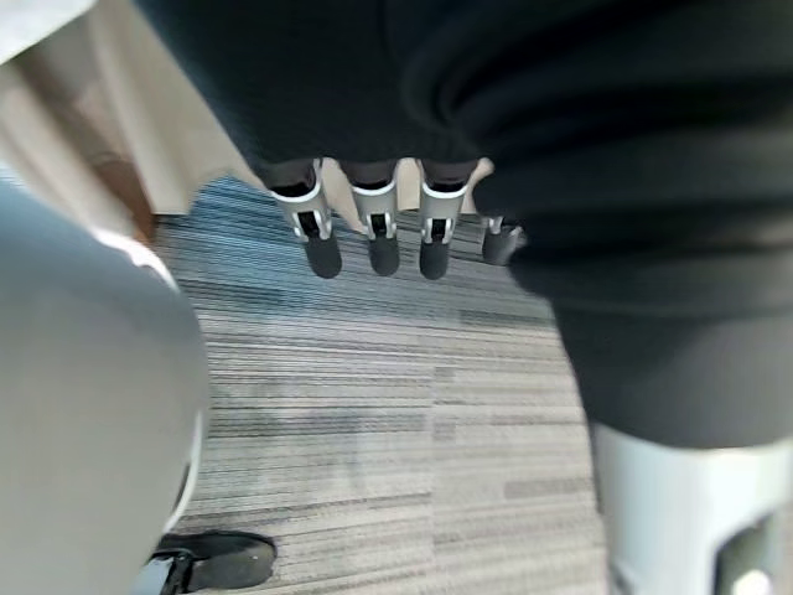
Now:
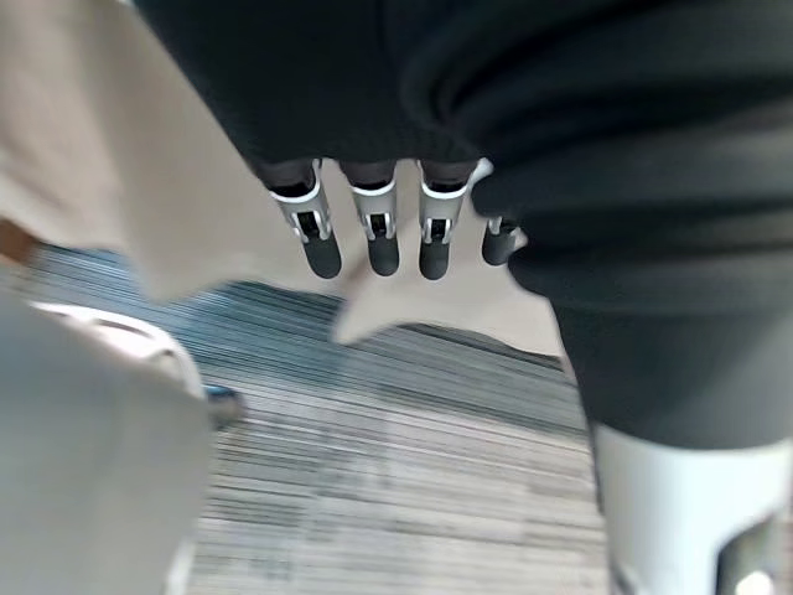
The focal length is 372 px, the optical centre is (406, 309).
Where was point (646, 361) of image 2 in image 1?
on the gripper
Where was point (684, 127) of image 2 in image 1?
on the gripper
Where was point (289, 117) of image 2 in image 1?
on the gripper
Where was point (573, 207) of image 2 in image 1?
on the gripper
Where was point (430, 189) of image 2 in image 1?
on the gripper
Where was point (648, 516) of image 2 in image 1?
on the gripper
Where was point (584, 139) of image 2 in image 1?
on the gripper
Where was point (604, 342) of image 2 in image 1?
on the gripper
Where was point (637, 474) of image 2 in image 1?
on the gripper
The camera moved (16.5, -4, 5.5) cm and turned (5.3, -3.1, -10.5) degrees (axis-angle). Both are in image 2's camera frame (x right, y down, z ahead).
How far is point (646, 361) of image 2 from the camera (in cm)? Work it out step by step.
Match in image 1: it moves with the camera, so can't triangulate
Depth by eye ≈ 6.0 cm
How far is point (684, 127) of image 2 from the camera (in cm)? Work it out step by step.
Match in image 1: it moves with the camera, so can't triangulate
Depth by eye ≈ 4.5 cm
